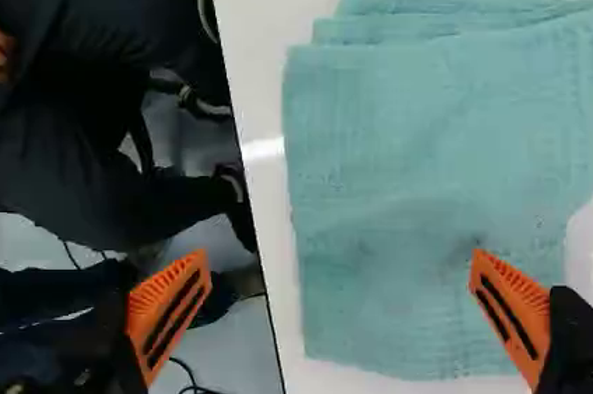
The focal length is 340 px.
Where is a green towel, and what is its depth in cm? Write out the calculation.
Pixel: (446, 106)
Edges: (287, 160), (587, 199)
Span in pixels = √((587 - 287)² + (199 - 160)²) = 303 px
Actual span ≈ 18.0 cm
Depth = focal length × actual span / span in pixels = 340 × 18.0 / 303 = 20.2 cm
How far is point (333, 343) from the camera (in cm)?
22.2
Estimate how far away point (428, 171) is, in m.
0.198
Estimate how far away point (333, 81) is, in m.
0.212
